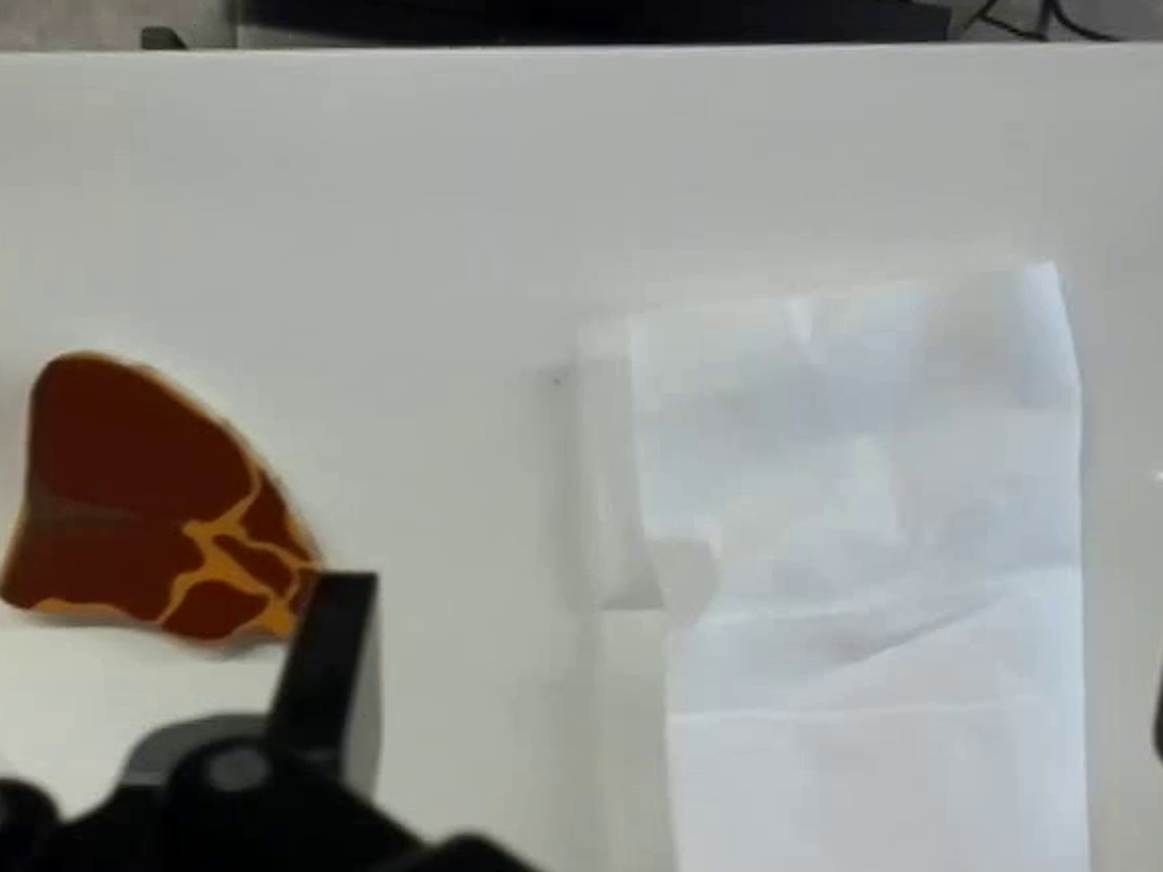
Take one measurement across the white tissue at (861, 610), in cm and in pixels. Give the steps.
Actual span ≈ 12.3 cm
Endpoints: (599, 626), (1081, 598)
Span in the image = √((1081 − 599)² + (626 − 598)²) = 483 px
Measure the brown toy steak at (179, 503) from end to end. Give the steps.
Actual span ≈ 6.7 cm
Endpoints: (26, 474), (301, 526)
Span in the image = √((301 − 26)² + (526 − 474)²) = 280 px
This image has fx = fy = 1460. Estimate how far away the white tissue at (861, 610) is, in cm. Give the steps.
Depth = focal length × actual span ÷ span in the image = 1460 × 12.3 ÷ 483 = 37.2 cm
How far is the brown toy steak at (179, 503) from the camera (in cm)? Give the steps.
Depth = focal length × actual span ÷ span in the image = 1460 × 6.7 ÷ 280 = 34.9 cm
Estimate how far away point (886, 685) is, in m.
0.38
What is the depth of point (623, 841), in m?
0.38
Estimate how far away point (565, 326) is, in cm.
36.5
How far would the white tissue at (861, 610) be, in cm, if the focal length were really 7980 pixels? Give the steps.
Depth = focal length × actual span ÷ span in the image = 7980 × 12.3 ÷ 483 = 203.2 cm
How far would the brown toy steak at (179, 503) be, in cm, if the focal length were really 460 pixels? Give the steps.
Depth = focal length × actual span ÷ span in the image = 460 × 6.7 ÷ 280 = 11.0 cm
